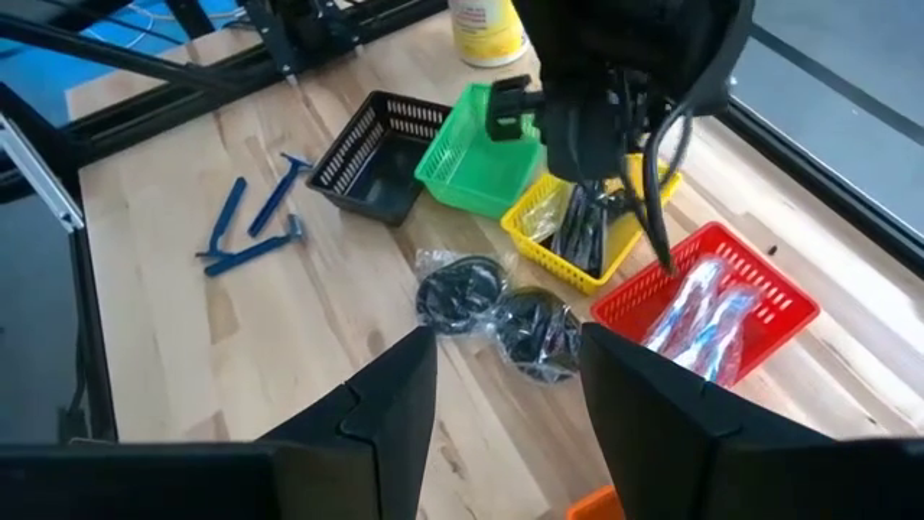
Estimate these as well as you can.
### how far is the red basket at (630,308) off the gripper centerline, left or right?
Just about 14.0cm to the right.

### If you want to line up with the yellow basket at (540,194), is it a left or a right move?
The yellow basket at (540,194)? right.

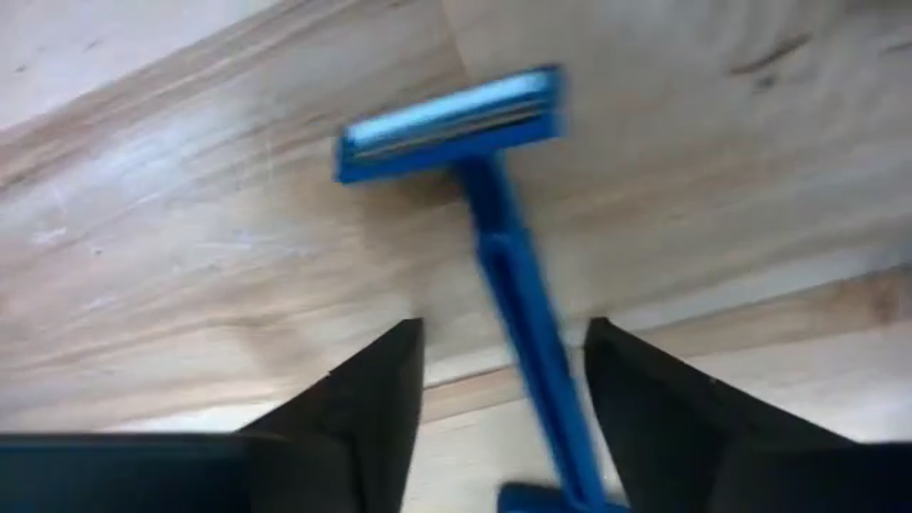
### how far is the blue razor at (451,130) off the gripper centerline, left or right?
Just about 1.1cm to the left.

